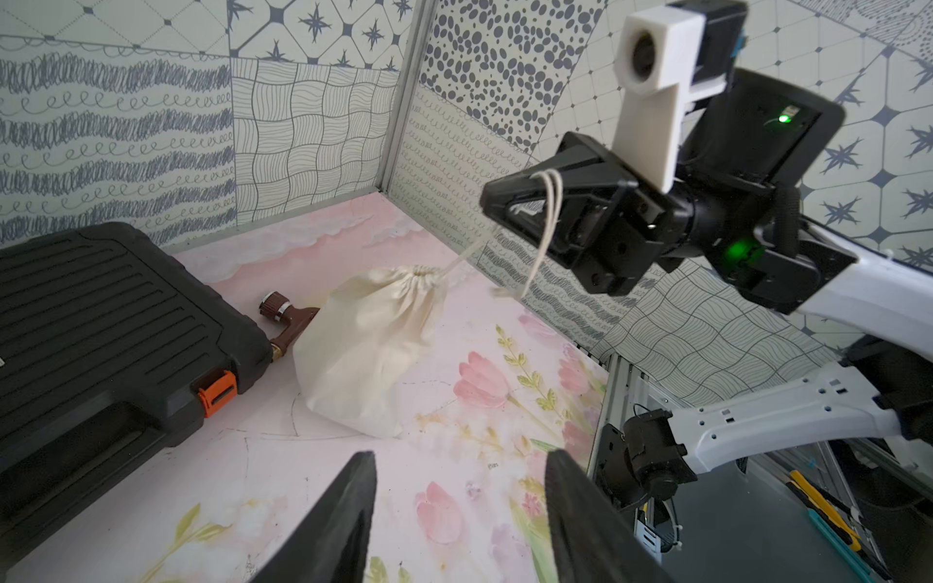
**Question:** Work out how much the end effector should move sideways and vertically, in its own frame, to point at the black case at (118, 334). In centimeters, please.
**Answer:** 35.4 left, 10.9 down

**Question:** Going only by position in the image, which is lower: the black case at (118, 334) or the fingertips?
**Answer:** the fingertips

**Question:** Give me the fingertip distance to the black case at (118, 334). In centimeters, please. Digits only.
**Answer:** 42.9

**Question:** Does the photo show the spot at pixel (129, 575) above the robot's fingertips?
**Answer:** no

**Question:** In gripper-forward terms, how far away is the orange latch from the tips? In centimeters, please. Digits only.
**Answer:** 20.9

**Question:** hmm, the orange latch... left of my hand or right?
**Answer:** left

